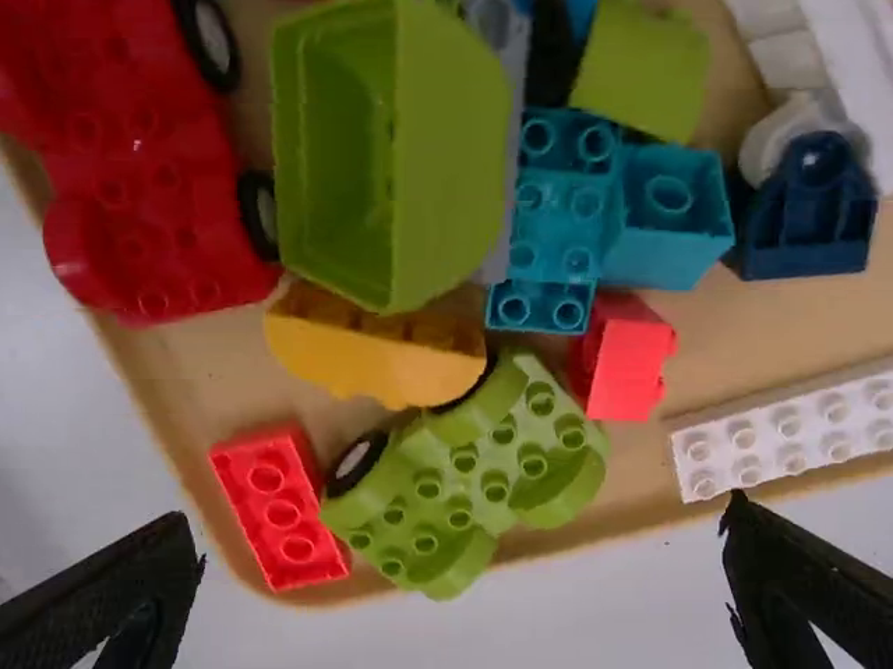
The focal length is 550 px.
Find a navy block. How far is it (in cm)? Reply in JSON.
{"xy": [809, 211], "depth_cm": 14.2}
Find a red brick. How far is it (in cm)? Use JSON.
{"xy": [279, 508], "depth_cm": 20.3}
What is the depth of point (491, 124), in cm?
12.4
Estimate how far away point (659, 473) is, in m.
0.207
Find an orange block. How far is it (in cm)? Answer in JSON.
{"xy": [370, 357], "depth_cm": 15.9}
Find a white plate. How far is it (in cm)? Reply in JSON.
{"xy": [787, 425], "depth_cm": 19.5}
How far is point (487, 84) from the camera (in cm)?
12.0
